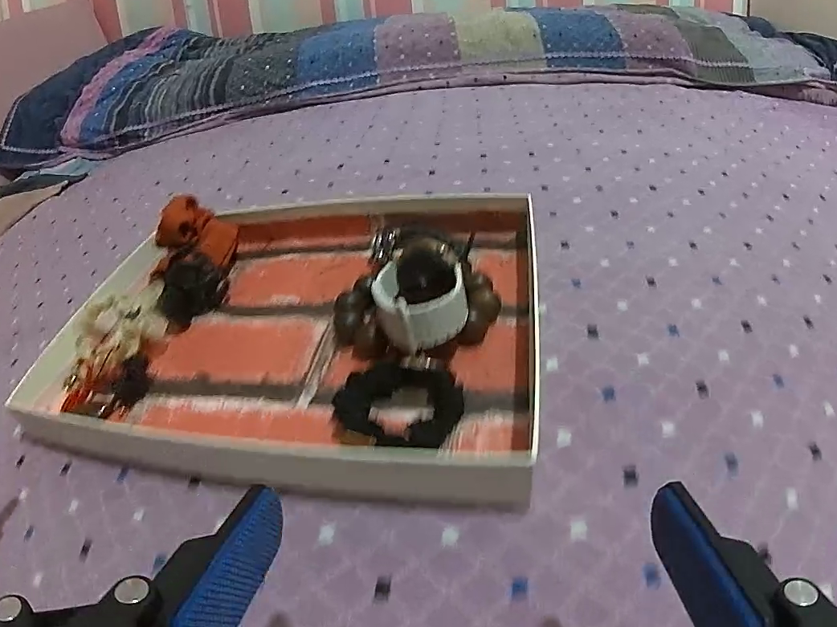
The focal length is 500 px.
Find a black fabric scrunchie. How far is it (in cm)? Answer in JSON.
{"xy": [383, 379], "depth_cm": 24.4}
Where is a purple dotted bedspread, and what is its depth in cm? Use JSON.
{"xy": [781, 321], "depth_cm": 27.7}
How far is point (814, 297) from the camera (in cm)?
29.4
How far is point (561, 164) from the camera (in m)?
0.481
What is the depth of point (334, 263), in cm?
35.9
